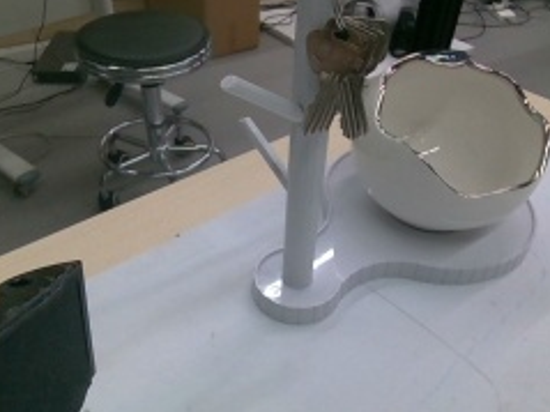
What's the minimum gripper opening that fits around the white egg-shaped bowl at pixel (452, 150)? Measure in millimeters.
Approximately 135mm.
